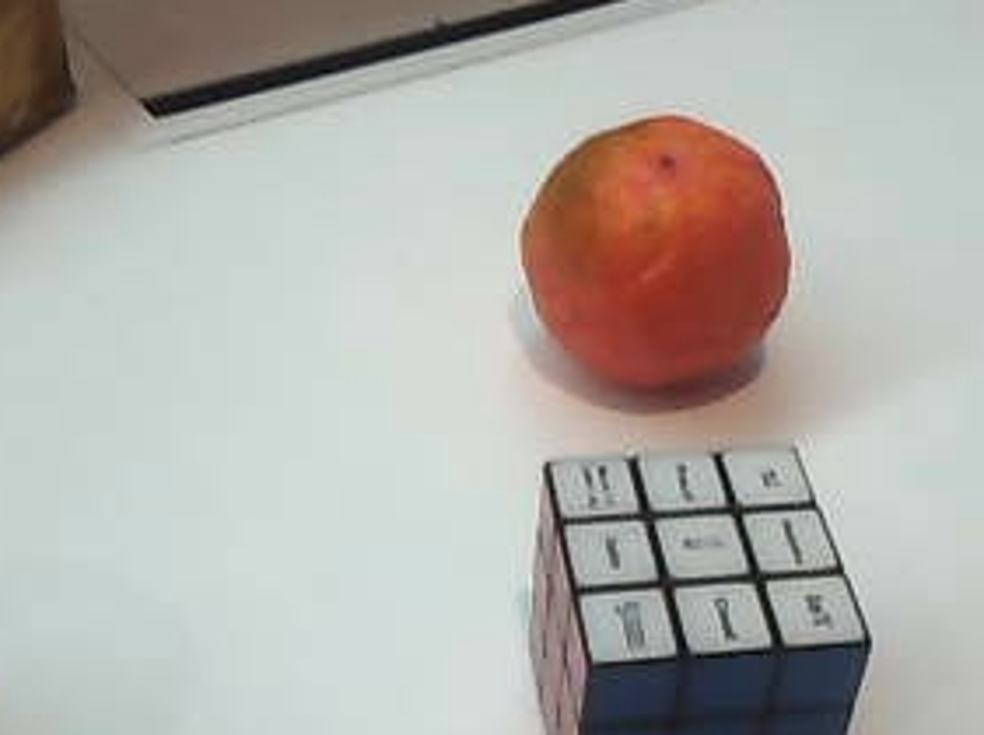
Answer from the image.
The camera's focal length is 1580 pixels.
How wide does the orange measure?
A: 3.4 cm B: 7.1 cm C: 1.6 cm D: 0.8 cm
B

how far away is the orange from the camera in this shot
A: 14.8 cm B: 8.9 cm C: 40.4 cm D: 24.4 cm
C

